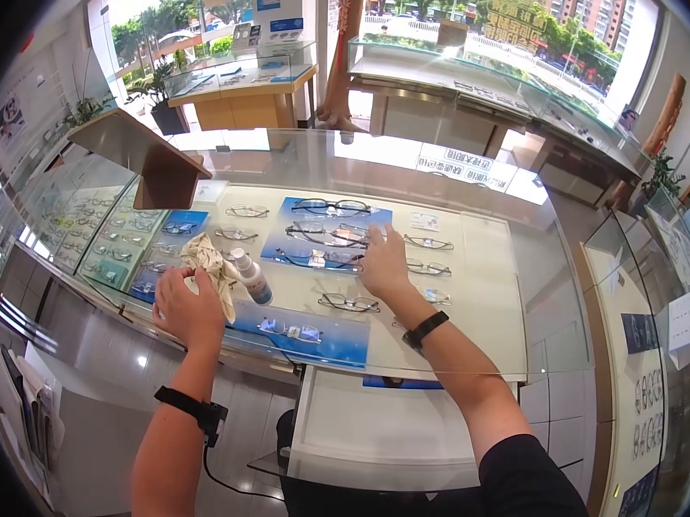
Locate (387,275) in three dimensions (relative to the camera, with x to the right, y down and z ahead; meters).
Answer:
(0.075, 0.030, 0.472)

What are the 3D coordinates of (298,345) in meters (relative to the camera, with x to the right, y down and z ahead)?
(-0.096, 0.174, 0.511)

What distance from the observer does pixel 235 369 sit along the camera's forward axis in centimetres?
109.7

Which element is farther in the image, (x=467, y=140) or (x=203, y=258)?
(x=467, y=140)

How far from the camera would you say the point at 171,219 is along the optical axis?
724 millimetres

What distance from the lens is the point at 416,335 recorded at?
15.51 inches

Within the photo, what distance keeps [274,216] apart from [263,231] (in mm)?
59

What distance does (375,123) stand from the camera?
1888mm

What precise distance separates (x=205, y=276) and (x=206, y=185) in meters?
0.59

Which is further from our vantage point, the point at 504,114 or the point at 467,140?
the point at 467,140

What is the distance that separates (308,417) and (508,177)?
3.11 metres

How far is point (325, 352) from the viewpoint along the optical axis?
50.4cm

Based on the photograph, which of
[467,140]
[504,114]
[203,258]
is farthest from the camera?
[467,140]

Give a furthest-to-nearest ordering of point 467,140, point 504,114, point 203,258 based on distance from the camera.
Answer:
point 467,140 > point 504,114 > point 203,258

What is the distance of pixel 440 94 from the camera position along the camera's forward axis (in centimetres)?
149.4

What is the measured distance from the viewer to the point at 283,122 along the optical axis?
1726mm

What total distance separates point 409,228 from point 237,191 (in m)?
0.55

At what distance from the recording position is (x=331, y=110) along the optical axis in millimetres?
1982

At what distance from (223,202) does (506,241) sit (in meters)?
0.89

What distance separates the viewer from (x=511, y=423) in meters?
0.24

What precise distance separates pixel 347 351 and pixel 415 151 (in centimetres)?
264.6

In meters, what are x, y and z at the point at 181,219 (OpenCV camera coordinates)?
(-0.523, -0.127, 0.722)
